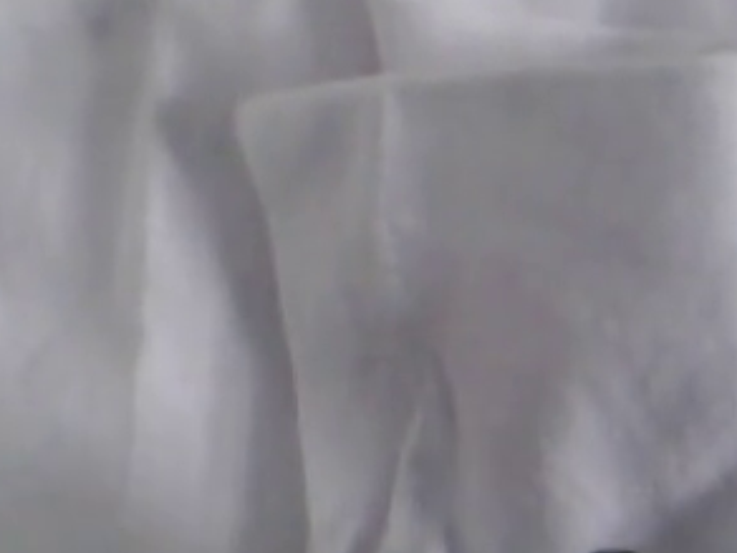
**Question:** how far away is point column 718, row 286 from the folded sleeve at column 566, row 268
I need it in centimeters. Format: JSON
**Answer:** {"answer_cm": 1.8}

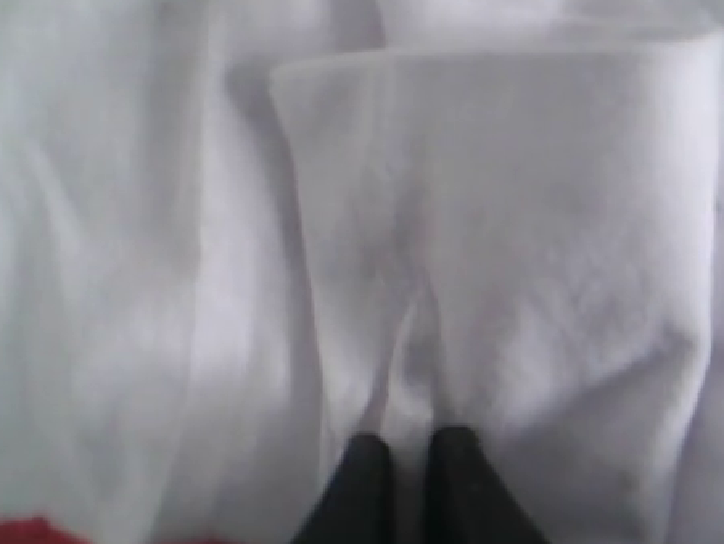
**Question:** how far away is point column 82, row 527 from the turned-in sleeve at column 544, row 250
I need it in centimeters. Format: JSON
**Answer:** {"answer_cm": 8.4}

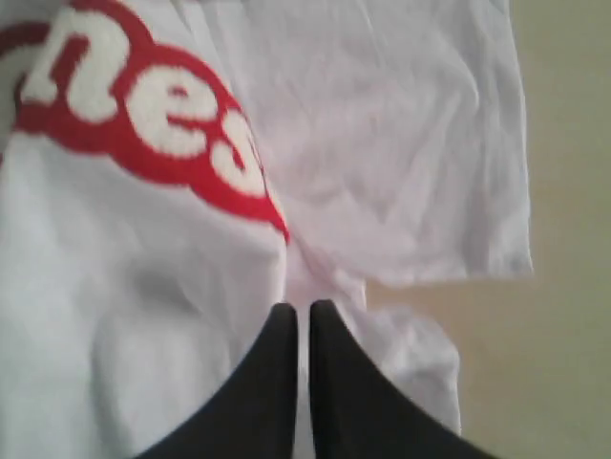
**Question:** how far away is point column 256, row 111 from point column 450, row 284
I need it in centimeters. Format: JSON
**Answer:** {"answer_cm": 14.9}

